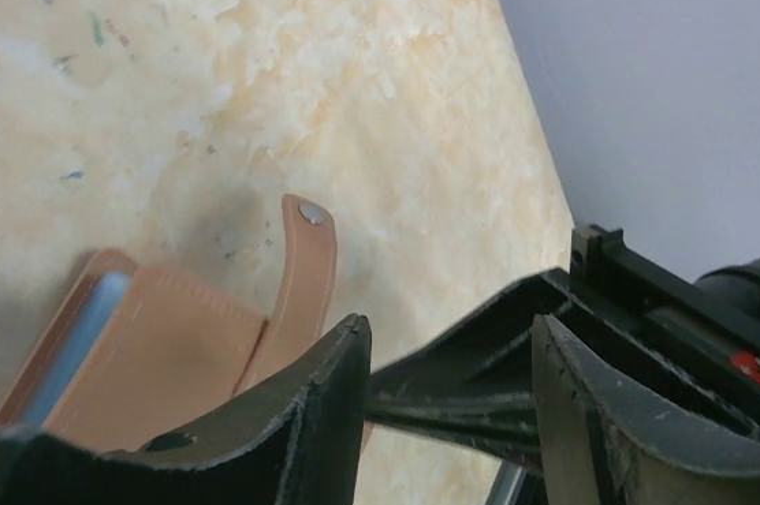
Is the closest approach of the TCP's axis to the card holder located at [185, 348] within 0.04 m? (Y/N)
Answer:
N
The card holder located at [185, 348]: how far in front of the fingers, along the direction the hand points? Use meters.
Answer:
About 0.025 m, forward only.
